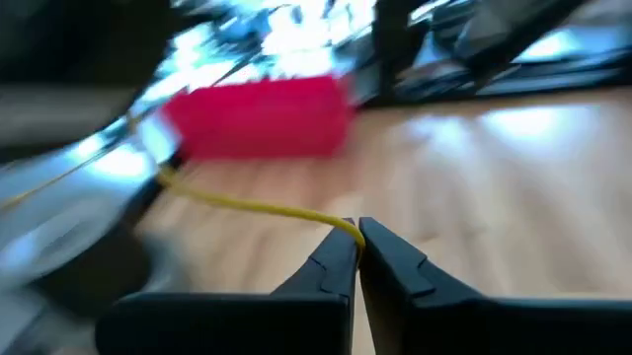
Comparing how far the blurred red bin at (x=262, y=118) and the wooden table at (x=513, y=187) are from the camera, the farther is the blurred red bin.
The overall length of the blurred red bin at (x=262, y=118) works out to 29.0 cm.
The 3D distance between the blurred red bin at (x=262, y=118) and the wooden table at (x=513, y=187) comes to 34.9 cm.
